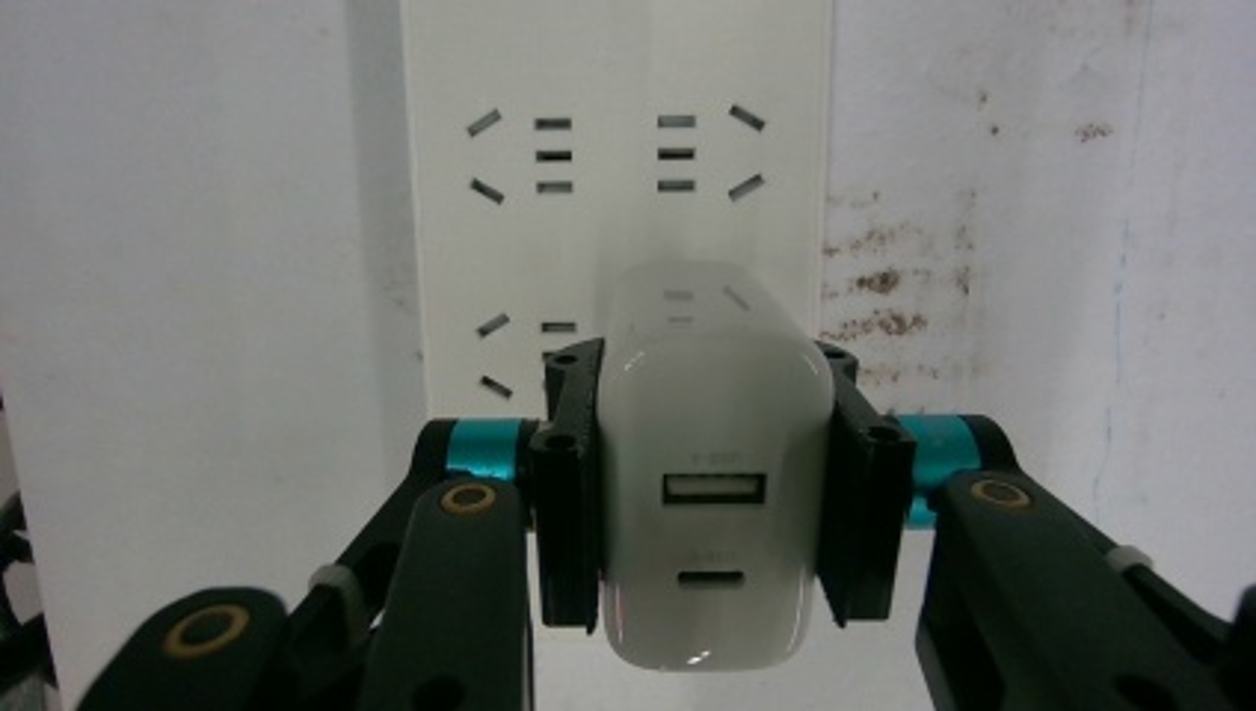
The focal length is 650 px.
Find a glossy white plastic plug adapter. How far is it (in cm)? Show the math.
Pixel: (718, 380)
Opposite edges: (605, 465), (822, 465)
Span in pixels = 822 - 605 = 217 px
True span: about 2.8 cm
Distance = focal length * true span / span in pixels = 650 * 2.8 / 217 = 8.4 cm
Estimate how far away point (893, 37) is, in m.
0.151
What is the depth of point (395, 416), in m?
0.174
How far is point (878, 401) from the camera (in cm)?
16.4
